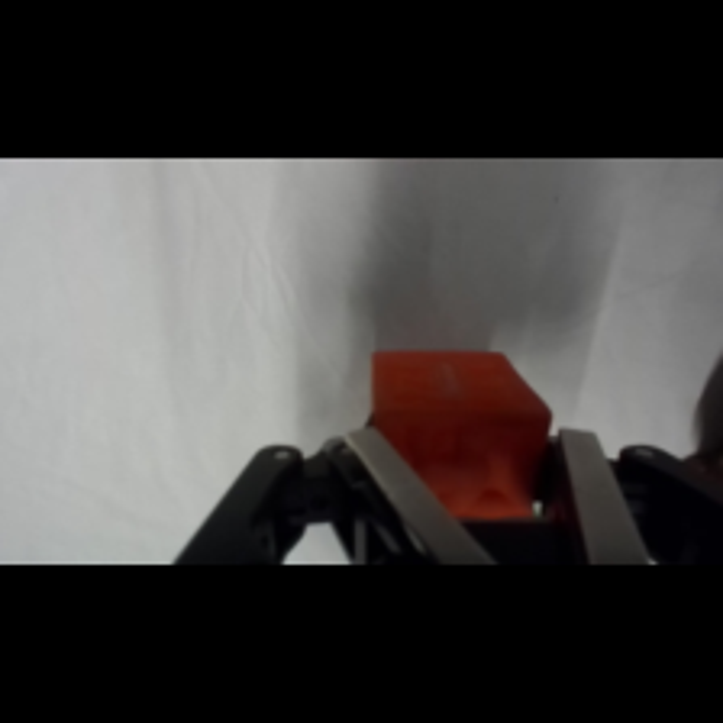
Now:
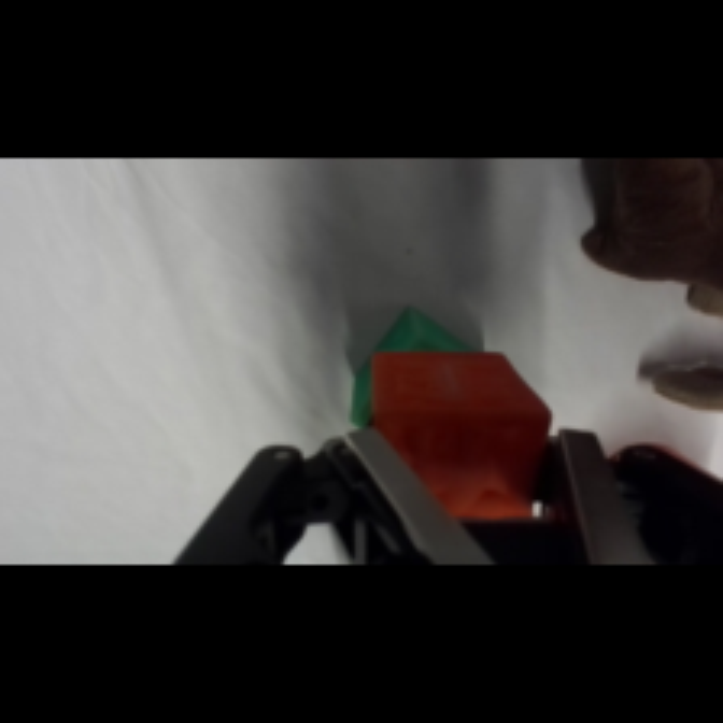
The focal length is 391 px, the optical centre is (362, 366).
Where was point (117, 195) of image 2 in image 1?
[263, 320]
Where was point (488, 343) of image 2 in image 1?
hidden
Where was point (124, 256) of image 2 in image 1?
[250, 370]
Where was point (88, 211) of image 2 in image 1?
[232, 326]
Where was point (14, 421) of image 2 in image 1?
[94, 477]
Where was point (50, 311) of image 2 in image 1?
[164, 397]
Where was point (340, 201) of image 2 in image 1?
hidden
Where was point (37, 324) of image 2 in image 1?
[148, 404]
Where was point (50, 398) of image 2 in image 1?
[135, 467]
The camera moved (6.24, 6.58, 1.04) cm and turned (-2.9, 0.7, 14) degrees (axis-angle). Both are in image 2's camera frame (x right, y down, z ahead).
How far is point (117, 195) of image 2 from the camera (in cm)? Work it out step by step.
In image 1: (263, 320)
Lens distortion: small
Corrected for the turn = (263, 320) rotated by (2.9, -0.7, -14) degrees = (247, 326)
Disparity in y = 326 - 195 = 131 px
Pixels from centre = 326 - 366 = -40 px
Depth = (focal length * move down - pixels from centre * move ahead) / disparity = (391 * 6.58 - (-40) * 1.04) / 131 = (2572.78 - (-41.6)) / 131 = 2614.38 / 131 = 20.0 cm
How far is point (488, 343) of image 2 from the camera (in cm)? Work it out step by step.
In image 1: hidden, so can't triangulate
Depth by eye: about 22.3 cm
